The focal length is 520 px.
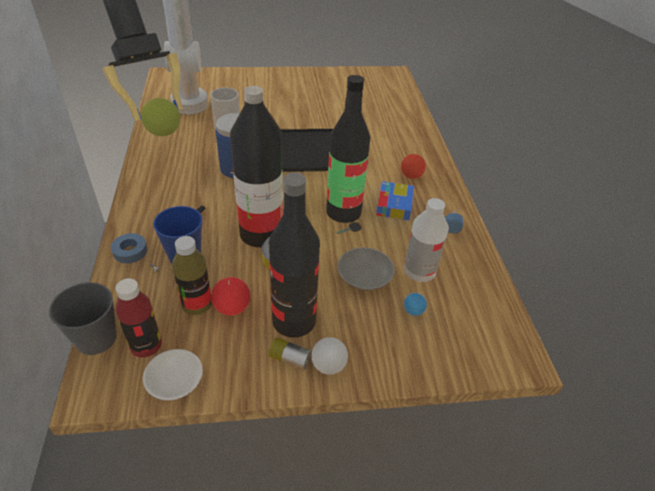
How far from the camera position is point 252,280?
3.160 ft

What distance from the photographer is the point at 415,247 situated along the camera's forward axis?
0.933m

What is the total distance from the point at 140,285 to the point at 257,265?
8.37 inches

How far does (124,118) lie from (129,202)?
61.73 inches

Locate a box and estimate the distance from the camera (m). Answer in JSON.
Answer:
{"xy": [395, 200], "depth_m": 1.105}

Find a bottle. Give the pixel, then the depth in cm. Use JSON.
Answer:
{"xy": [426, 242], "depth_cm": 91.1}

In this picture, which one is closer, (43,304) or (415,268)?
(415,268)

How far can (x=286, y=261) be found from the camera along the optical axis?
0.750 m

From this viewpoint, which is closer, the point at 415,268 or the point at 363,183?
the point at 415,268

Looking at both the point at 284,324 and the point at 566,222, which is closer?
the point at 284,324

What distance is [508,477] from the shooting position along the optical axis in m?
1.343

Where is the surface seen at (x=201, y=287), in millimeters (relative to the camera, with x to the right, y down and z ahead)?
(-208, 69, 861)

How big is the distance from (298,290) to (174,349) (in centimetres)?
23.4

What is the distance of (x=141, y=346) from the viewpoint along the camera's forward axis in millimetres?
814

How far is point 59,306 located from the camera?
0.808m

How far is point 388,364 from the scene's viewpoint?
2.778 ft

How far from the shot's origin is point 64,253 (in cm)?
154.2

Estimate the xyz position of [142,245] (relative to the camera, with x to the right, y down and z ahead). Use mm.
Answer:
(-348, 1, 987)

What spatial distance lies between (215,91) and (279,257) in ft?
2.285
